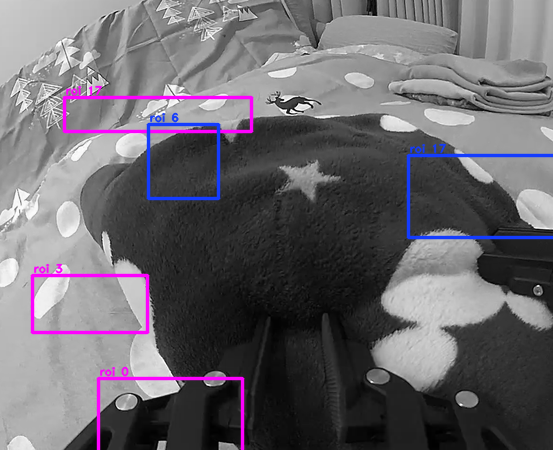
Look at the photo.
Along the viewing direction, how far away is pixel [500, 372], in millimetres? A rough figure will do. roughly 77 mm
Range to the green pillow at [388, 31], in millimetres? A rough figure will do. roughly 789 mm
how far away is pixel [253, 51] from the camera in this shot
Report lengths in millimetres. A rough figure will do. roughly 904 mm
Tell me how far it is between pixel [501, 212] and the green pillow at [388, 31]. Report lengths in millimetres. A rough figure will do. roughly 959 mm
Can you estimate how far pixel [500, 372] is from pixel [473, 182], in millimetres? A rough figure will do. roughly 114 mm
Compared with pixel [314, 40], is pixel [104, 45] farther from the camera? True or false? false
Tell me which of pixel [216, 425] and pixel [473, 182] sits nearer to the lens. pixel [216, 425]
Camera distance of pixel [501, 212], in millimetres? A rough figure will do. roughly 139 mm
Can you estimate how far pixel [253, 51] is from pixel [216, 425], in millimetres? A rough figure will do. roughly 1077 mm
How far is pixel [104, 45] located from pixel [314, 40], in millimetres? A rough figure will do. roughly 872 mm
